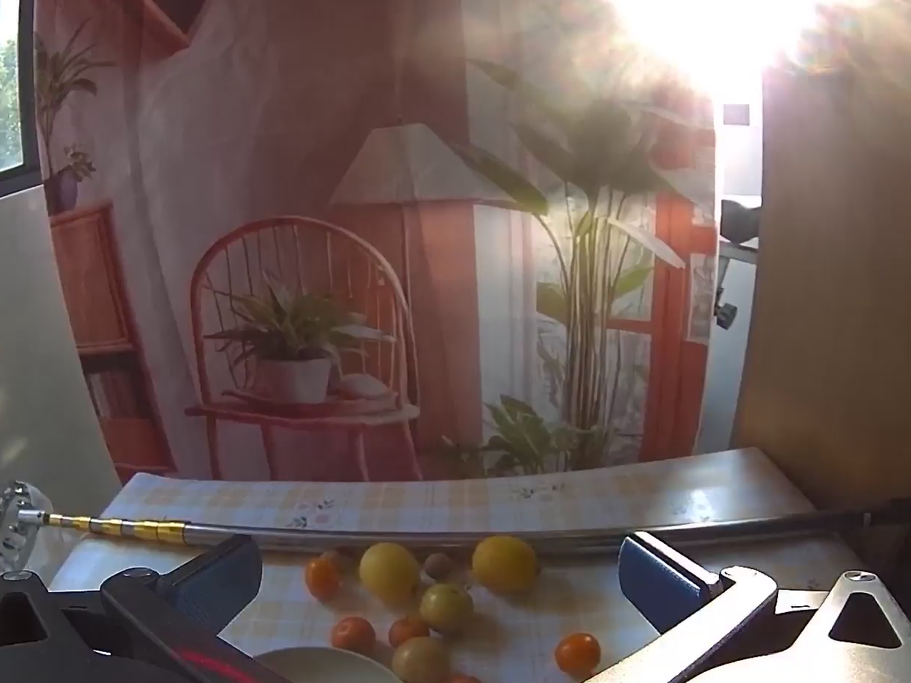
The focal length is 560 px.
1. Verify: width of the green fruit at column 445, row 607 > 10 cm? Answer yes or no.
no
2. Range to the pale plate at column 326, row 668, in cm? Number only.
43.3
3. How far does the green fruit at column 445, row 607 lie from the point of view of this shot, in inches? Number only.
18.5
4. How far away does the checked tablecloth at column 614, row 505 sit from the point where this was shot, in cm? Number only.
63.7
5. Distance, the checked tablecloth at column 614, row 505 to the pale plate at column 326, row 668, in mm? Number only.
382
